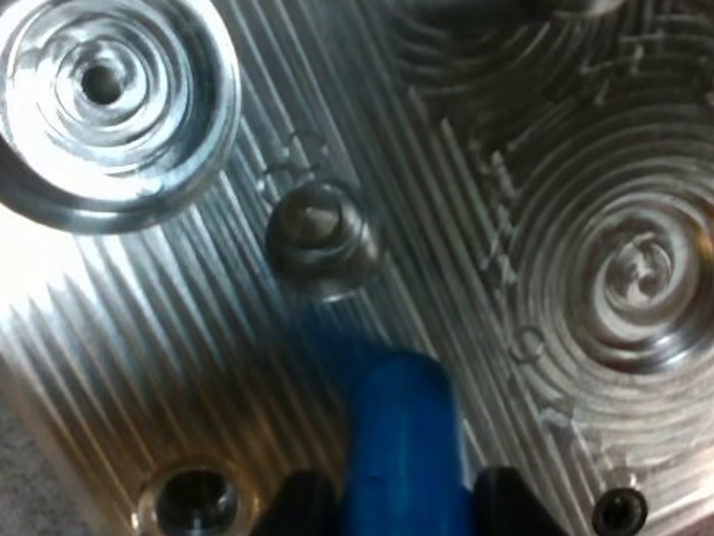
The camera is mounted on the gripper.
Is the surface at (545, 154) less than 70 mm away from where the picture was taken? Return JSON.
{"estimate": false}

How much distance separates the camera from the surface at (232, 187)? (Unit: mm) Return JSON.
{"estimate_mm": 130}

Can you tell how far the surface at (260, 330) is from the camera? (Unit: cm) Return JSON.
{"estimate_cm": 13.6}

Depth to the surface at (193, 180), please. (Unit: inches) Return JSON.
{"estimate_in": 5.1}

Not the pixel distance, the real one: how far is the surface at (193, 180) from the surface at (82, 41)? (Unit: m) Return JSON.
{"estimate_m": 0.024}

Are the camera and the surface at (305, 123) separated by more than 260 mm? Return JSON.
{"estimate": false}

